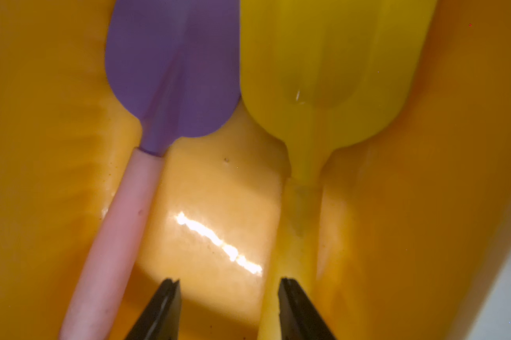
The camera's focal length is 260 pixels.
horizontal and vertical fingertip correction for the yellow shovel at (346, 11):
right 5 cm, up 9 cm
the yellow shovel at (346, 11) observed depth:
10 cm
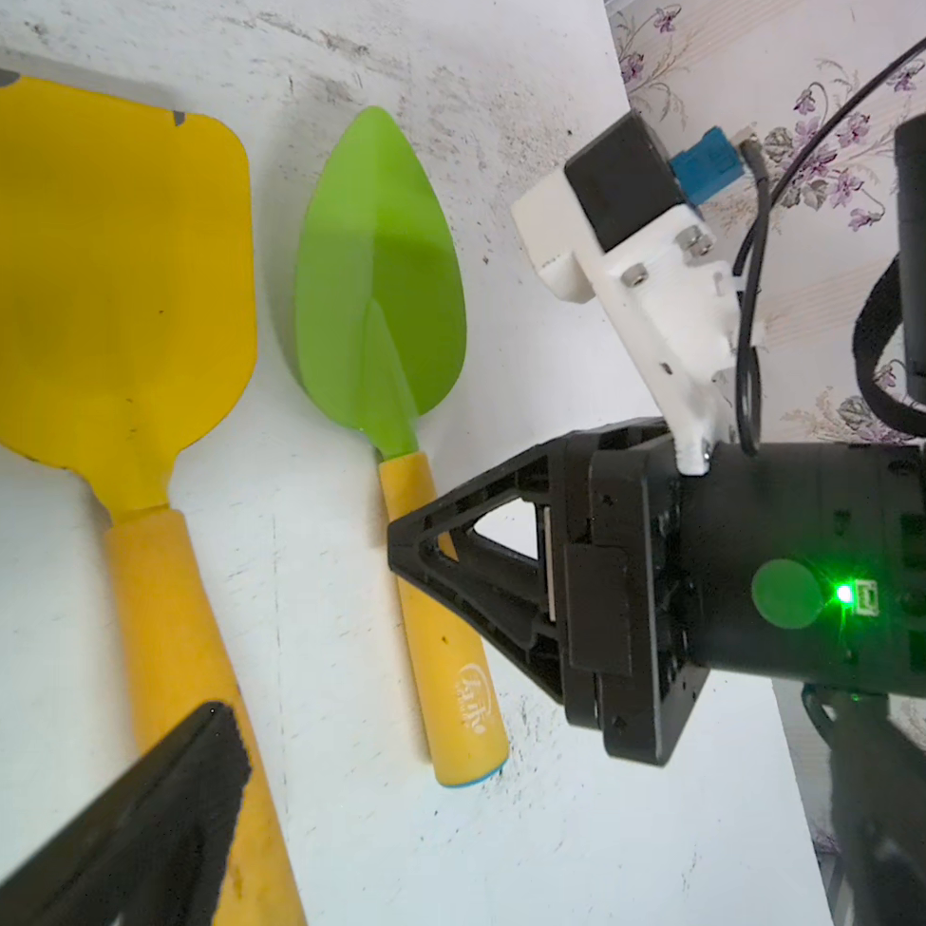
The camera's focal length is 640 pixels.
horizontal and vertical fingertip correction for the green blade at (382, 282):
left 6 cm, up 1 cm
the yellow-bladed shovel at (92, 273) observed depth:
16 cm
